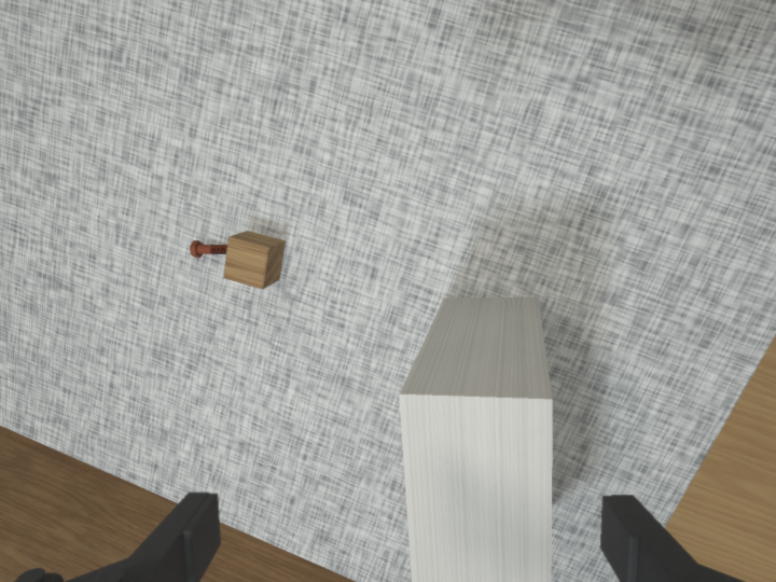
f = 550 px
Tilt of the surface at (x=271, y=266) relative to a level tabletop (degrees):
89
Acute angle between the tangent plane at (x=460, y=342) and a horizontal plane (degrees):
90
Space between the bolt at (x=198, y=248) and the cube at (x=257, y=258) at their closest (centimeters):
0.8
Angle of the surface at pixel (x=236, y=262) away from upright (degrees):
90
